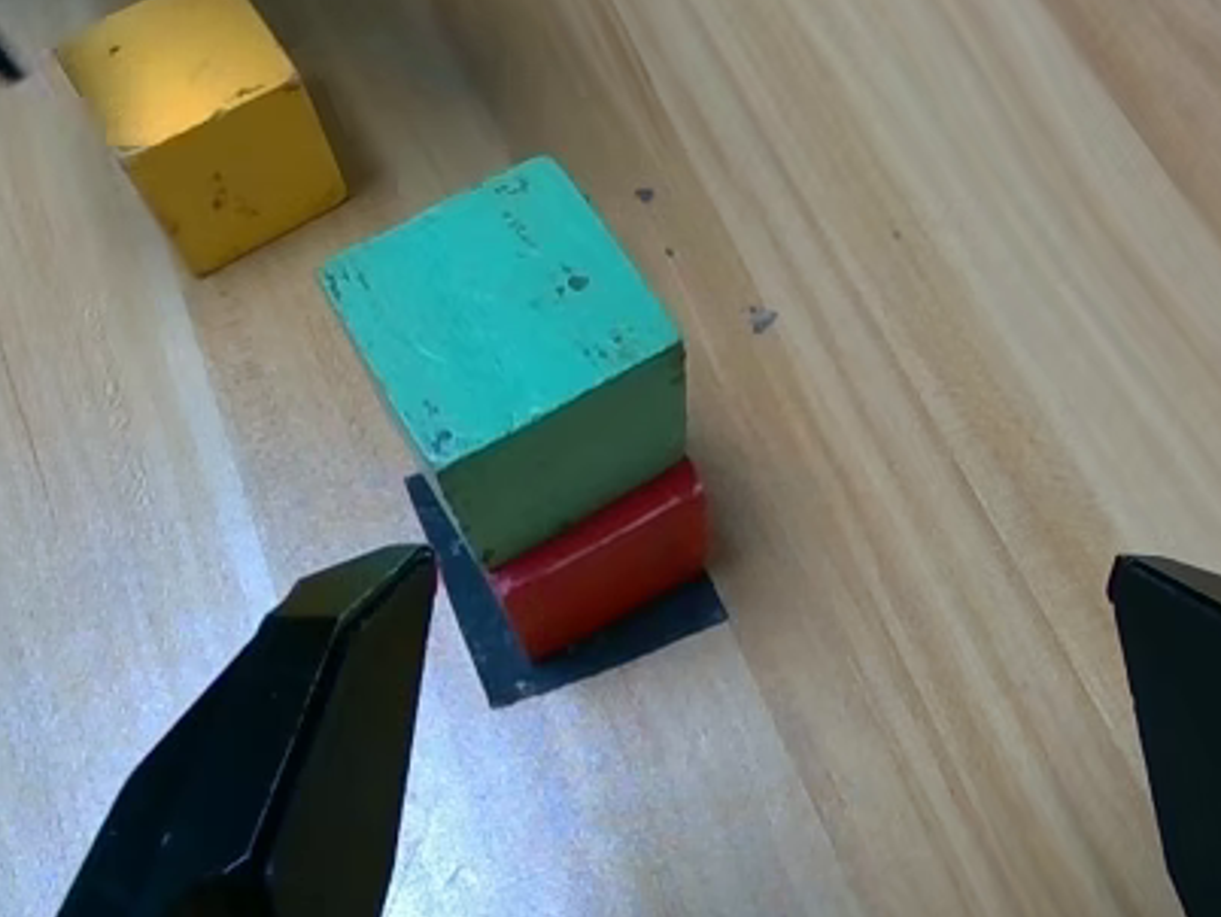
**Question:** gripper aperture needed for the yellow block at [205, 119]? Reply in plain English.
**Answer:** 4.0 centimeters or so.

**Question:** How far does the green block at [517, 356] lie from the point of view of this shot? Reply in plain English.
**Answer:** 17.6 centimeters.

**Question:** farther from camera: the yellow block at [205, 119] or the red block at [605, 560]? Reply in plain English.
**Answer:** The yellow block is deeper.

